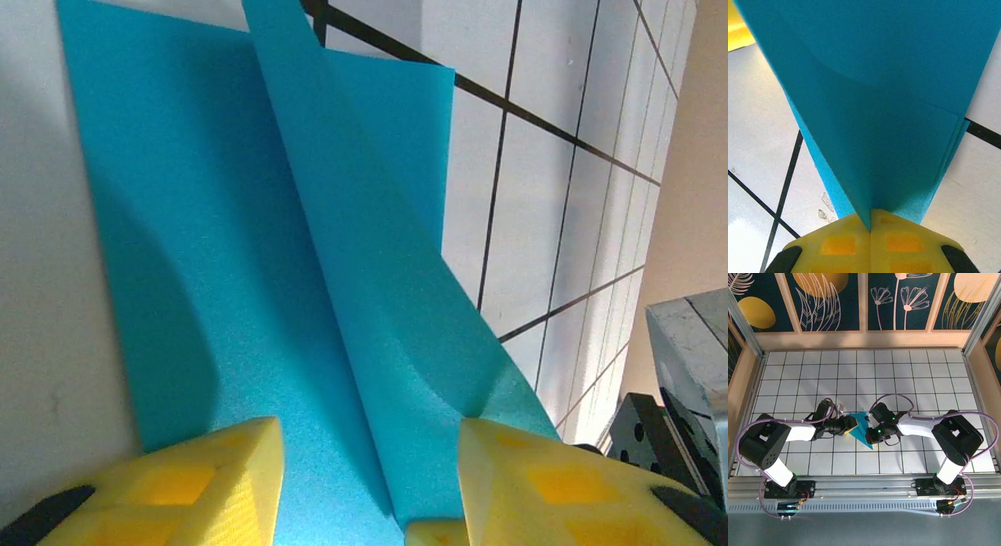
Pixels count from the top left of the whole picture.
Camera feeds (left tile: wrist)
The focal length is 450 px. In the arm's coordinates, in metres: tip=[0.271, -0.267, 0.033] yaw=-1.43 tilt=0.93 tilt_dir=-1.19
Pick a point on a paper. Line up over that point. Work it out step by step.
Paper: at (227, 286)
Going straight down, the gripper lands at: (292, 403)
Error right in the picture ~ -0.015 m
Error up in the picture ~ 0.032 m
Picture right, in the arm's axes = (cos(yaw), sin(yaw)) = (cos(-1.43), sin(-1.43)) = (0.140, -0.990)
Picture up, in the arm's axes = (-sin(yaw), cos(yaw)) = (0.990, 0.140)
Move = error right * picture right + error up * picture up = -0.015 * (0.140, -0.990) + 0.032 * (0.990, 0.140) = (0.030, 0.019) m
Goal = tip + move = (0.271, -0.267) + (0.030, 0.019) = (0.301, -0.248) m
Length of the move = sqrt(0.030**2 + 0.019**2) = 0.036 m
Lined up before the move (within 0.02 m)? 0.036 >= 0.02, so no
